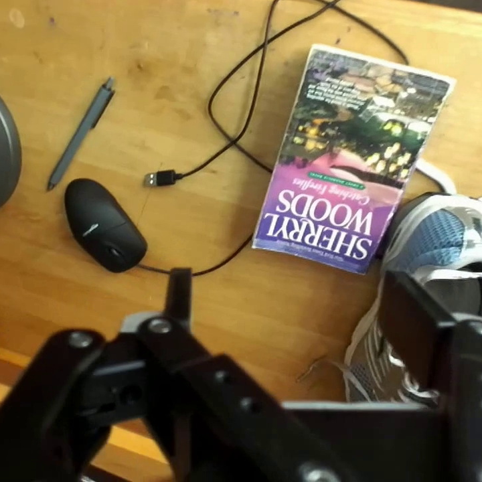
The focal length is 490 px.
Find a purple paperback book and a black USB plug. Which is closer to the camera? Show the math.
Purple paperback book: at (345, 161), depth ≈ 39.0 cm
Black USB plug: at (164, 178), depth ≈ 47.2 cm
Compare the depths: 39.0 < 47.2
Answer: purple paperback book
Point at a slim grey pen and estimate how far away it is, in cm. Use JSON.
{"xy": [80, 134], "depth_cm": 48.0}
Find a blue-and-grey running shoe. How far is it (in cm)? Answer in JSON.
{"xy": [443, 230], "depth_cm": 35.8}
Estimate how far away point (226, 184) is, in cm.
46.6
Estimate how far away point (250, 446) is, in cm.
7.5
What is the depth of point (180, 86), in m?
0.441
